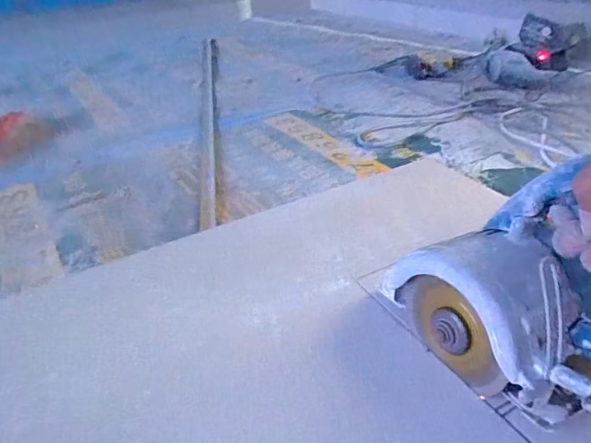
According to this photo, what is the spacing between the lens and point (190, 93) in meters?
1.069

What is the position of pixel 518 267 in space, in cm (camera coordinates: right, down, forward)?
(14.5, 3.0, 30.6)

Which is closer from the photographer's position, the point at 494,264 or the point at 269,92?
the point at 494,264

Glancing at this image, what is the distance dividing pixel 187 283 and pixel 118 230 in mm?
218

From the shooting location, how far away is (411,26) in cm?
144.7

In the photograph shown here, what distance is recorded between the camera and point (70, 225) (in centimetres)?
63.6

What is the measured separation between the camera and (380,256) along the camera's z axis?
47.6cm

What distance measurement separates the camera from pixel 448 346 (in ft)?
1.104

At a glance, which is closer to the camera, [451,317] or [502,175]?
[451,317]

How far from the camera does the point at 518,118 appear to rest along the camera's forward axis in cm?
88.1

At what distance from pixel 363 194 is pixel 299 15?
53.88 inches

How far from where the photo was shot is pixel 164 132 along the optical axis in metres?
0.899

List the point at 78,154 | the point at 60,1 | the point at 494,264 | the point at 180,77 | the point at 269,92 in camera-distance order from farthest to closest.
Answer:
the point at 60,1, the point at 180,77, the point at 269,92, the point at 78,154, the point at 494,264

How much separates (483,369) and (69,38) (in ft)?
5.168

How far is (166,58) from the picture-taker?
1356 millimetres

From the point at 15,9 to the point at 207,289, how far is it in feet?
4.366

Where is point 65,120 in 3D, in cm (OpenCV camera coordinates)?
(-46.6, -20.5, 95.0)

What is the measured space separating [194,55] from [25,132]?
65.3cm

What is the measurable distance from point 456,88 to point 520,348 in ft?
2.760

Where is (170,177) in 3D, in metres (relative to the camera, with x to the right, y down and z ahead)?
(-0.200, -0.070, 0.749)

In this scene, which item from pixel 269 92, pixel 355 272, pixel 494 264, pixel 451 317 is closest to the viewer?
pixel 494 264

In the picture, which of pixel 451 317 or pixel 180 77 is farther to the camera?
pixel 180 77

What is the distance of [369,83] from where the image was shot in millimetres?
1068
